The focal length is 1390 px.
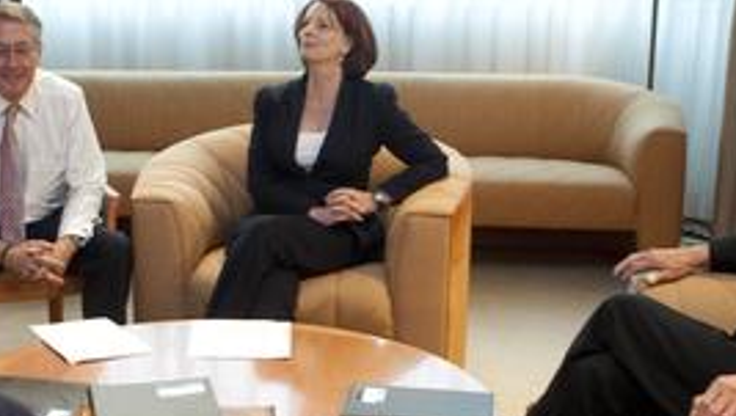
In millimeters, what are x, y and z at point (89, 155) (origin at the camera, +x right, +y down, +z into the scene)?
(-731, -138, 3612)

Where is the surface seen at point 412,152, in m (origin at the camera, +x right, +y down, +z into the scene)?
(0.11, -0.15, 3.77)

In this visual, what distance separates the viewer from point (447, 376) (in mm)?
2841

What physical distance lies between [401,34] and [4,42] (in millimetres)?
2291

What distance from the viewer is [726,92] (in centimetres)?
496

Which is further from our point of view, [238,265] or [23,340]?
[23,340]

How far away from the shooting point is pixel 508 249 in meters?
5.30

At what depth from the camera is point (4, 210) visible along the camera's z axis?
354 cm

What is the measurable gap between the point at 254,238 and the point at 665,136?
172 centimetres

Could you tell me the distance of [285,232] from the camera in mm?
3508

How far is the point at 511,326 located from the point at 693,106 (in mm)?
1450

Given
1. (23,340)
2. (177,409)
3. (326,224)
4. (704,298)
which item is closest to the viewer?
(177,409)

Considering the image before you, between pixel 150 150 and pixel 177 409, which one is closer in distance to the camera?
pixel 177 409

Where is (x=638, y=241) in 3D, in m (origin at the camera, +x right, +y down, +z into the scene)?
(0.89, 0.11, 4.77)

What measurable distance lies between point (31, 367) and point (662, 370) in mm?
1238

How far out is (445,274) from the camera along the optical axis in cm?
343

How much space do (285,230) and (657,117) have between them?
5.69ft

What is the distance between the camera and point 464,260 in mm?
3604

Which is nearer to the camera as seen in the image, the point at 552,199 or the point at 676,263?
the point at 676,263

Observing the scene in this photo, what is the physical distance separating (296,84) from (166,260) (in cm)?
64

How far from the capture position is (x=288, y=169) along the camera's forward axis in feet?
12.5

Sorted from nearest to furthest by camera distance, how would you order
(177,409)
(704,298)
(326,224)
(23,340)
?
(177,409)
(704,298)
(326,224)
(23,340)

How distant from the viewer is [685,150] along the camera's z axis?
15.3 ft
